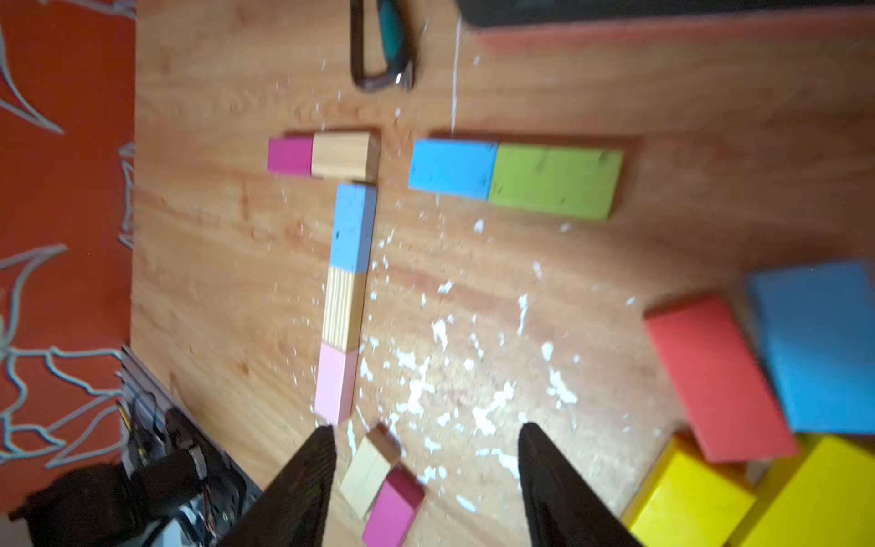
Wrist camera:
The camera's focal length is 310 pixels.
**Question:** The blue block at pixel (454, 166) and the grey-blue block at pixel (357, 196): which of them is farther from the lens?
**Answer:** The grey-blue block

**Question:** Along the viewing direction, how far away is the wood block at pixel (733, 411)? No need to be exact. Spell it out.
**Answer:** Five inches

